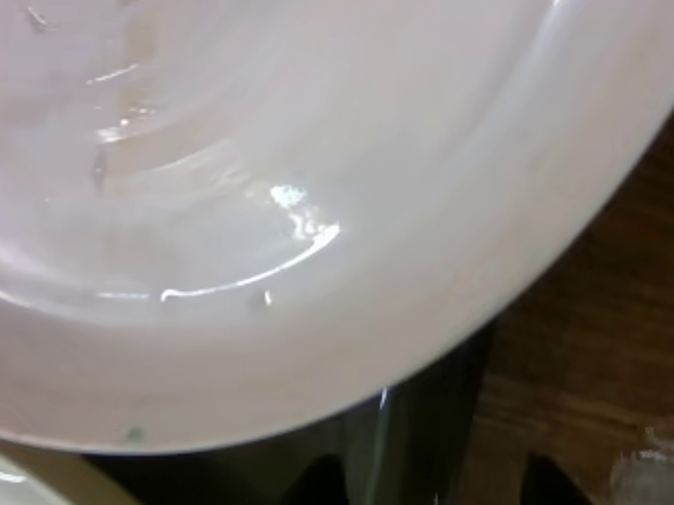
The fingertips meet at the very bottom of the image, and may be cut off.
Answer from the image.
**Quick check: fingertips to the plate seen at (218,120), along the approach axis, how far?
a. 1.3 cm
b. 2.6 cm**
b. 2.6 cm

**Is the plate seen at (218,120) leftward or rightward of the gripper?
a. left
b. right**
a. left

